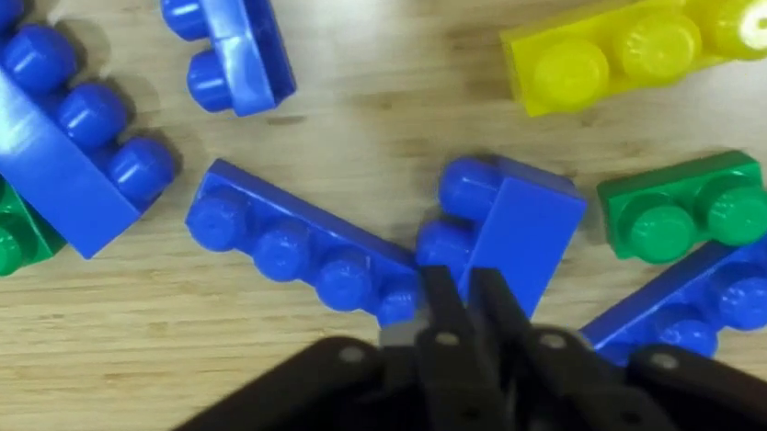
The width across the green block at (x=676, y=206) works out to 0.036m.
Seen from the camera, the long blue block at (x=304, y=244) lies at a depth of 0.299m.
